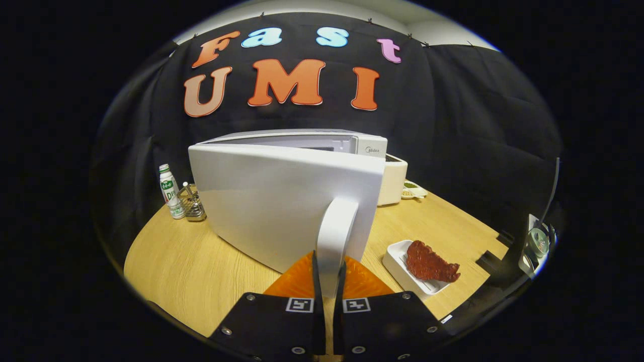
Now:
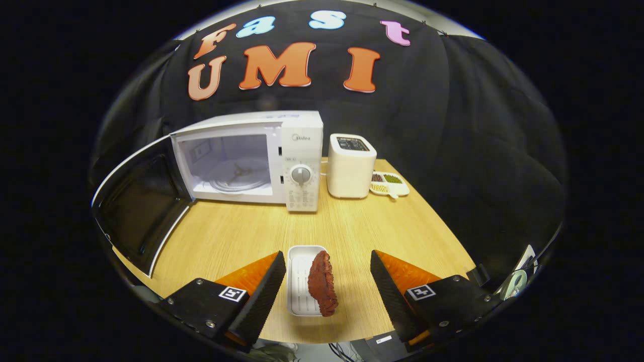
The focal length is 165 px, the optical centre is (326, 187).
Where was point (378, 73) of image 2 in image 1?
[378, 91]
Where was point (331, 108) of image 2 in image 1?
[341, 127]
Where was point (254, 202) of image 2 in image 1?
hidden
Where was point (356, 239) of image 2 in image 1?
[415, 234]
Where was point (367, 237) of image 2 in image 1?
[422, 231]
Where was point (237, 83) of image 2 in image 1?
[245, 99]
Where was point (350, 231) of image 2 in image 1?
[408, 229]
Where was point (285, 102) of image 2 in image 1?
[294, 122]
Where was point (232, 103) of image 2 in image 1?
[235, 121]
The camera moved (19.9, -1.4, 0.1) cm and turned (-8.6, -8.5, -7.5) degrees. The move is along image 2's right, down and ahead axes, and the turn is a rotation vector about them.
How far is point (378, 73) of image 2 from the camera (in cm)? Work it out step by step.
In image 1: (378, 91)
Lens distortion: too large to triangulate
Depth by eye ≈ 54.1 cm
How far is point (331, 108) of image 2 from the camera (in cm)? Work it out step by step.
In image 1: (341, 127)
Lens distortion: too large to triangulate
Depth by eye ≈ 65.1 cm
